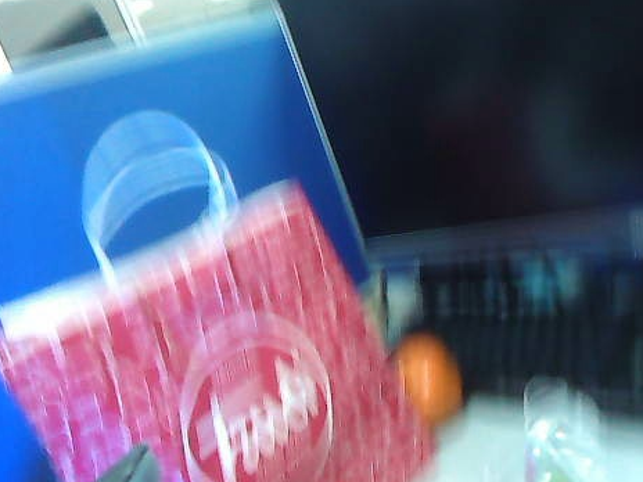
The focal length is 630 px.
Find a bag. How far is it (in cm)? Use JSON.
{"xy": [222, 349], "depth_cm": 46.3}
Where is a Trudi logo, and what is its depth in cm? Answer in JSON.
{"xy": [257, 402], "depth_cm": 47.4}
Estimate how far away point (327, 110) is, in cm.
67.6
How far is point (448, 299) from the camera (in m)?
0.809
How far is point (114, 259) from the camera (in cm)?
76.2
